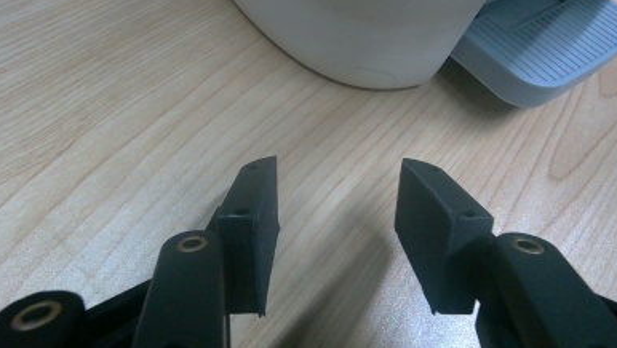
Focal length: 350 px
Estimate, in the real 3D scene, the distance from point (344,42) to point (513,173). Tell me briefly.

Going straight from point (344,42) to point (513,173) covers 0.078 metres.

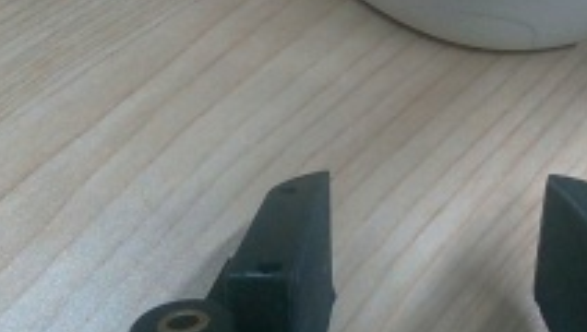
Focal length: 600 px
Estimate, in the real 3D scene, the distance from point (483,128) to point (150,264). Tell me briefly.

Going straight from point (483,128) to point (150,264) covers 0.072 metres.

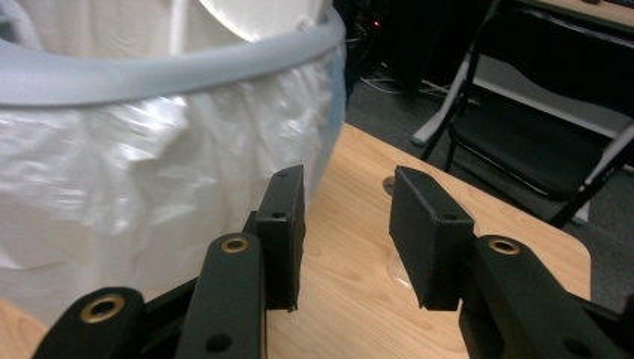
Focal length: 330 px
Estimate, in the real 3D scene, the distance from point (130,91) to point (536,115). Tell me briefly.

Going straight from point (130,91) to point (536,115) covers 1.258 metres.

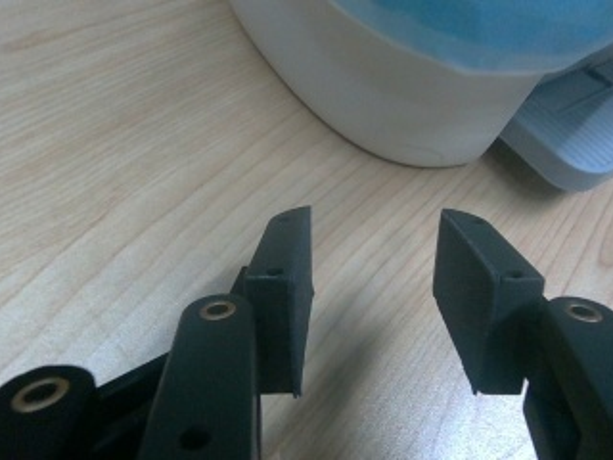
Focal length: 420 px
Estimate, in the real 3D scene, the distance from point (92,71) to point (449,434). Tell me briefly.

Going straight from point (92,71) to point (449,434) covers 0.181 metres.

